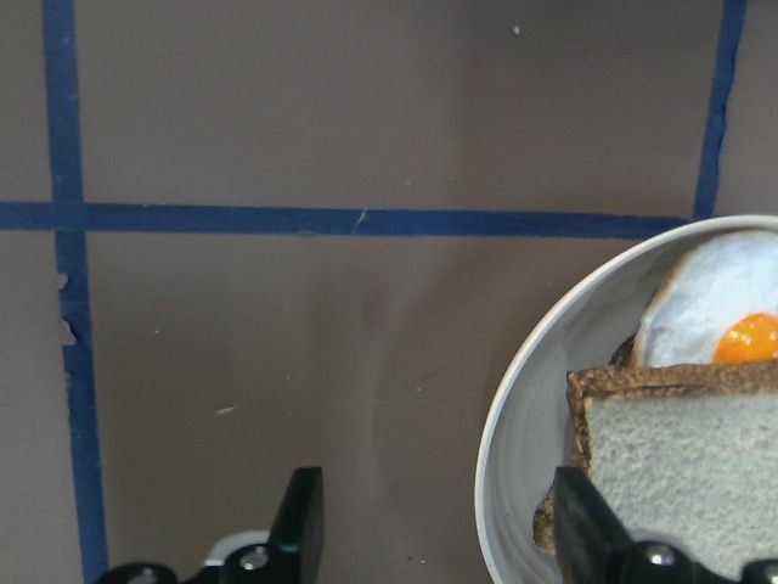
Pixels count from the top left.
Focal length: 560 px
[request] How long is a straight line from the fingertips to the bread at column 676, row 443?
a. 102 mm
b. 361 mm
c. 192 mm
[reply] a
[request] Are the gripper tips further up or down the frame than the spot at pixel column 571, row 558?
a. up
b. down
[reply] a
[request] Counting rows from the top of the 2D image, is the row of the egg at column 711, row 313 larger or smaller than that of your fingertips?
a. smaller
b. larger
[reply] a
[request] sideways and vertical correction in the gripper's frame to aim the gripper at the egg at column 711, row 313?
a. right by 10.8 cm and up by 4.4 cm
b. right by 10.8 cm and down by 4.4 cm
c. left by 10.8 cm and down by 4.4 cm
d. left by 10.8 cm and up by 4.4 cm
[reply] a
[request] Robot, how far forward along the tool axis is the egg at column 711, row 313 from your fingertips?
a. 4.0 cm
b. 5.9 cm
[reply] b
